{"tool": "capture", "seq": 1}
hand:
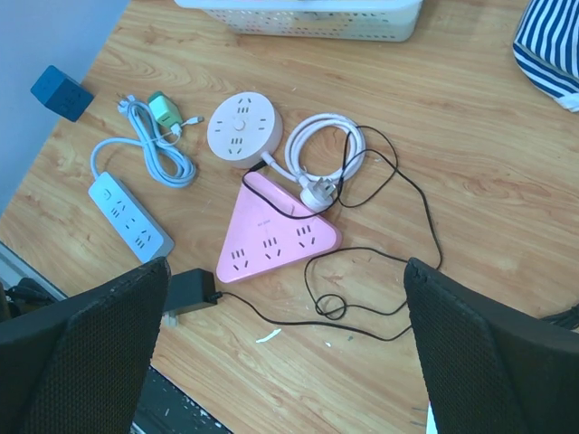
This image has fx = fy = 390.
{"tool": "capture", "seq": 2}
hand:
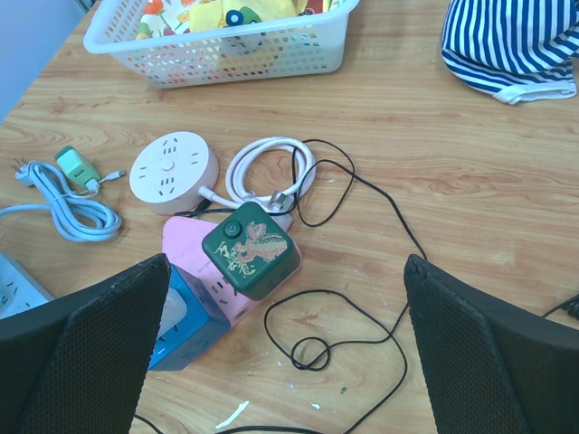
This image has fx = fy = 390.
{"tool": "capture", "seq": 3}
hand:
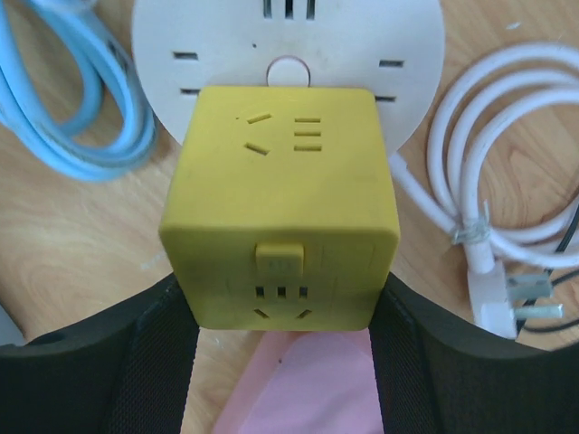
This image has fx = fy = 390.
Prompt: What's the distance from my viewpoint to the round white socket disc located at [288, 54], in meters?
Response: Estimated at 0.120 m.

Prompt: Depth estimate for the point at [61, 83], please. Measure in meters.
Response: Maybe 0.170 m.

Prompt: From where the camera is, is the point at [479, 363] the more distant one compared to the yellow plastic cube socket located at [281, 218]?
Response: No.

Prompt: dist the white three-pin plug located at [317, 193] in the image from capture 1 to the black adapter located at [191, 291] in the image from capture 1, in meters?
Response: Looks like 0.191 m.

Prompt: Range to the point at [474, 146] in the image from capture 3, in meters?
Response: About 0.181 m.

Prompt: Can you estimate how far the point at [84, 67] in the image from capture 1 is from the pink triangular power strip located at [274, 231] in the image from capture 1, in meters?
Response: I'd say 0.593 m.

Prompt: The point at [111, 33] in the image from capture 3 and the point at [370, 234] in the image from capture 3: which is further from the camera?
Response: That's the point at [111, 33] in the image from capture 3.

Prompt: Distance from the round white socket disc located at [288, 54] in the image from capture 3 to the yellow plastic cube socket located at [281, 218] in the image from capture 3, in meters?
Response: Straight line: 0.058 m.

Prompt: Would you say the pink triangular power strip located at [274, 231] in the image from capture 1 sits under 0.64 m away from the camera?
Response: Yes.

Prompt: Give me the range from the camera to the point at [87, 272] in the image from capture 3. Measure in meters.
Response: Estimated at 0.191 m.

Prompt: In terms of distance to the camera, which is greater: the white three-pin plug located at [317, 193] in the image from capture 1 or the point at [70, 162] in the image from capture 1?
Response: The more distant is the point at [70, 162] in the image from capture 1.

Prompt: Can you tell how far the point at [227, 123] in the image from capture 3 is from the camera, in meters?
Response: Depth: 0.112 m.

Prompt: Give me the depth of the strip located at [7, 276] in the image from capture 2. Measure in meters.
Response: Roughly 0.435 m from the viewpoint.

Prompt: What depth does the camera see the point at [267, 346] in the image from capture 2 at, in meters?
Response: Maybe 0.348 m.

